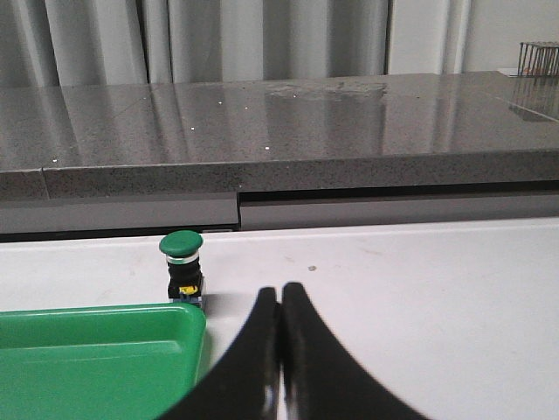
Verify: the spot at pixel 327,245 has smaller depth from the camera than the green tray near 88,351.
No
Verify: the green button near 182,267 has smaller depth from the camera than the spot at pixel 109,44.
Yes
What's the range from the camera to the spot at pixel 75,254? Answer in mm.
524 millimeters
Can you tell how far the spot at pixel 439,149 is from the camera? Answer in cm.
53.0 centimeters
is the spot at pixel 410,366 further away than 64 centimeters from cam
No
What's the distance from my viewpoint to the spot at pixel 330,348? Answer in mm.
81 millimeters
